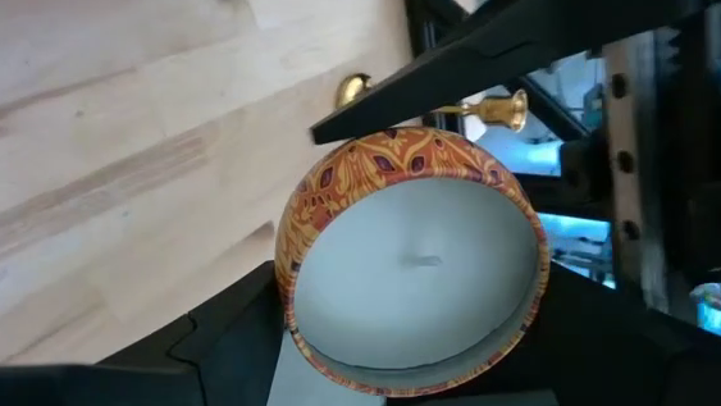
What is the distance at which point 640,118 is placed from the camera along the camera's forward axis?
10.3 cm

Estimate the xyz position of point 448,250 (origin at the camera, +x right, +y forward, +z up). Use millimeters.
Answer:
(20, 92, -11)

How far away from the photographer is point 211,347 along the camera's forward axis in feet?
0.207

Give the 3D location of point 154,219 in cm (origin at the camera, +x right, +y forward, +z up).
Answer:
(-13.5, 26.9, -1.1)

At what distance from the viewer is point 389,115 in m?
0.091

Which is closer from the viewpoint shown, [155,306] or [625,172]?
[625,172]

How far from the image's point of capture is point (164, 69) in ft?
0.854

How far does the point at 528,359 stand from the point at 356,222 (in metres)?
0.066

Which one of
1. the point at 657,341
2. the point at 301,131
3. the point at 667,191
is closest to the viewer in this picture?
the point at 657,341

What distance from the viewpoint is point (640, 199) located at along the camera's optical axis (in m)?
0.109

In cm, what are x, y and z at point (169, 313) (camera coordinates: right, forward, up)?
(-13.3, 28.6, -7.6)

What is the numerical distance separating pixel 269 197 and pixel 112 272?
12.7 cm

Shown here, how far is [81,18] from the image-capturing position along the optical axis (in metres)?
0.222

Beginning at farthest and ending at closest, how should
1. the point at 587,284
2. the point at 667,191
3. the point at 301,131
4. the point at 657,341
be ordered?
the point at 301,131
the point at 667,191
the point at 587,284
the point at 657,341

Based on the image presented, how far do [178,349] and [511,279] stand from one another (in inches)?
2.75

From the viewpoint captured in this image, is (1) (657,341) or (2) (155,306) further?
(2) (155,306)

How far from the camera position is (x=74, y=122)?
0.742 feet

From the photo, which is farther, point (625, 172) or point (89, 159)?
point (89, 159)

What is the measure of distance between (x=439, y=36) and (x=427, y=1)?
0.142ft

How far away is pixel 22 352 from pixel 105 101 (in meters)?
0.145

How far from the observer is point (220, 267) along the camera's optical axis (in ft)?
1.030

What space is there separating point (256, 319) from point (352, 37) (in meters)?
0.360

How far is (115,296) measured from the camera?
257 millimetres
